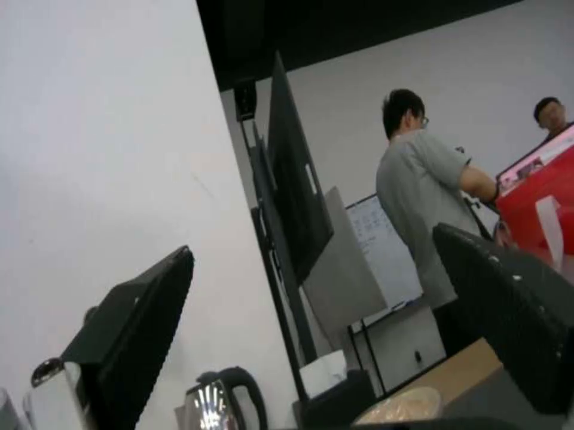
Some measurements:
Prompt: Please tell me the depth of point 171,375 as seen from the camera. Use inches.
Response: 31.2 in

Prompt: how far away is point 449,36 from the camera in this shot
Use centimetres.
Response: 361.1 cm

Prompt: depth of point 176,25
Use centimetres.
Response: 106.2 cm

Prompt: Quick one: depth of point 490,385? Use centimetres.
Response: 61.9 cm

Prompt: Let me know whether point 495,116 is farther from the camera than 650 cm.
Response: no

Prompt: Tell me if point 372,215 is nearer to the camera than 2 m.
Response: no

